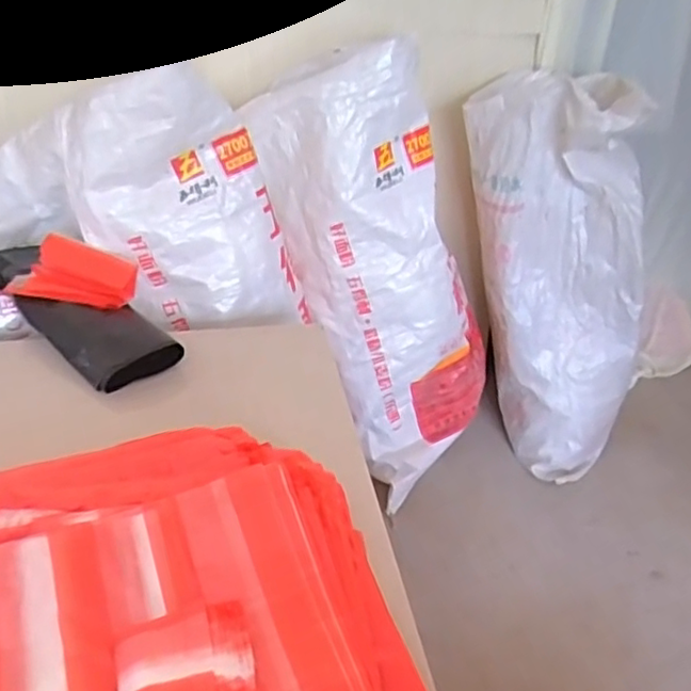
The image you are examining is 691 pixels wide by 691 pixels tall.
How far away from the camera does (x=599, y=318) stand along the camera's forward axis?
3.789ft

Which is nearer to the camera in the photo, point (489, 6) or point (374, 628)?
point (374, 628)

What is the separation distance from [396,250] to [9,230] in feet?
1.788

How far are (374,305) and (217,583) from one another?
2.042 feet

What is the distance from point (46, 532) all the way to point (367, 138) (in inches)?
26.16

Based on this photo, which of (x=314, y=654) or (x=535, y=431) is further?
(x=535, y=431)

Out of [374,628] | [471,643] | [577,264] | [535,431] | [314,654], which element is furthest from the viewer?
[535,431]

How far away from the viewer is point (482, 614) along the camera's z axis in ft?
3.432

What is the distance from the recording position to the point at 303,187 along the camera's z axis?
98.8cm

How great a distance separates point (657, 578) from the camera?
107.4cm

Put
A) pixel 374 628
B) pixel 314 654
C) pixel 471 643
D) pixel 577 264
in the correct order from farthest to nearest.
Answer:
1. pixel 577 264
2. pixel 471 643
3. pixel 374 628
4. pixel 314 654

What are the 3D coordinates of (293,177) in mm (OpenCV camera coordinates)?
(-77, -249, 993)

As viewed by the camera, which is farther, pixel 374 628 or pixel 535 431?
pixel 535 431

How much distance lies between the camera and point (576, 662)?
986 millimetres

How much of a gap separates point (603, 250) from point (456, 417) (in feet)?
1.226

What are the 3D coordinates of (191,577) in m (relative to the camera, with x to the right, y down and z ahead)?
(-0.114, 0.171, 0.493)

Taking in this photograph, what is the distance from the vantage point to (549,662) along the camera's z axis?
3.243 feet

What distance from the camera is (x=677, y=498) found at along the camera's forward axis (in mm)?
1246

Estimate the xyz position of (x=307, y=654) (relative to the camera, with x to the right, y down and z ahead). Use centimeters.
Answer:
(-2.6, 21.2, 46.0)

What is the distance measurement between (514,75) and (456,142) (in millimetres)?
146

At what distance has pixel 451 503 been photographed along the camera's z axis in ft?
3.915

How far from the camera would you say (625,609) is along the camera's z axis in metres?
1.034

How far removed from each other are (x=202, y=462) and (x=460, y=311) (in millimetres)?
660
